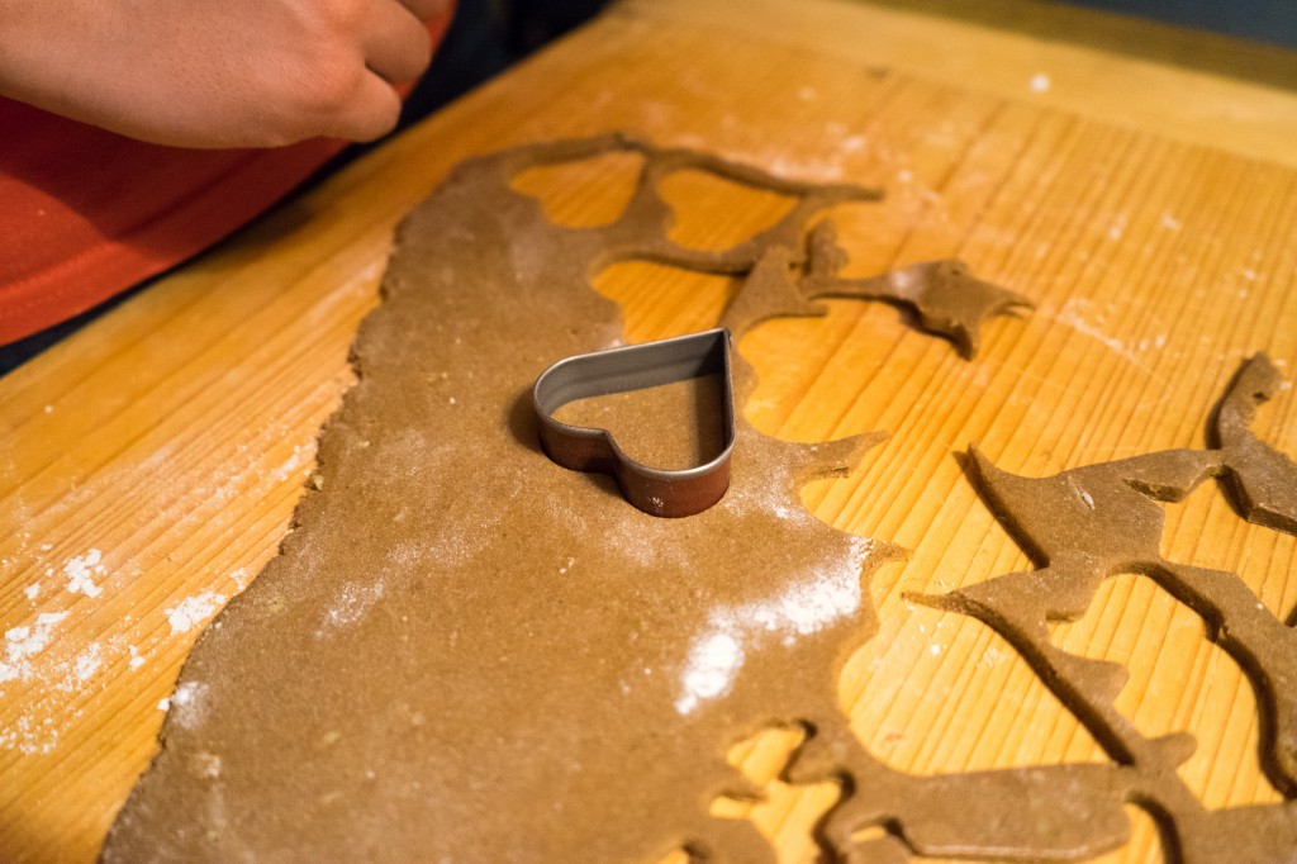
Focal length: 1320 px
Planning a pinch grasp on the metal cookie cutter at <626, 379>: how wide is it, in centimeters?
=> About 5.0 centimetres.
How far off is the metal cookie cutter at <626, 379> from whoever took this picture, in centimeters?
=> About 33.0 centimetres.
